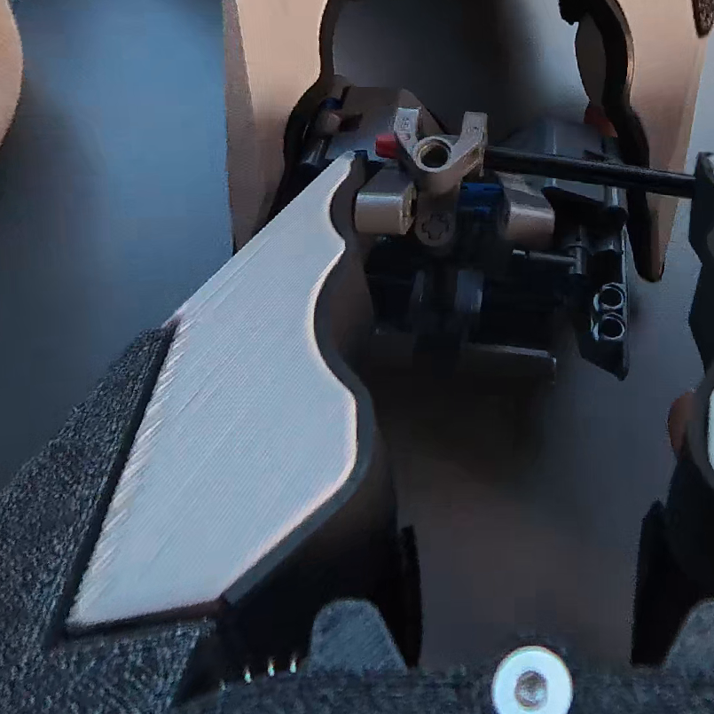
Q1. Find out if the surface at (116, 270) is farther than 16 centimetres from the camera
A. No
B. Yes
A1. B

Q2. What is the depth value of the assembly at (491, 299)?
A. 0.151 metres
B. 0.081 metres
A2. A

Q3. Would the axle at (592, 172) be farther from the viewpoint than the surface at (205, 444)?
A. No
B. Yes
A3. B

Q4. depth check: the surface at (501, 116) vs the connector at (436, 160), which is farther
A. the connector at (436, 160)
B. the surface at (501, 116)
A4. B

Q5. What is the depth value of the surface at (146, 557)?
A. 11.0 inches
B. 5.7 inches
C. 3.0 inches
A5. C

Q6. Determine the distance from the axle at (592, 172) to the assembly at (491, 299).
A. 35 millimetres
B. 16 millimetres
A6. A

